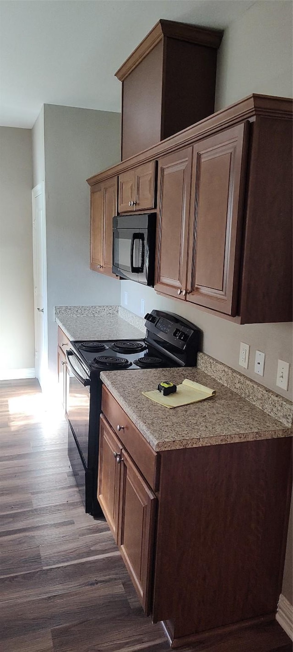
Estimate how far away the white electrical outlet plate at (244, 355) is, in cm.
209.2
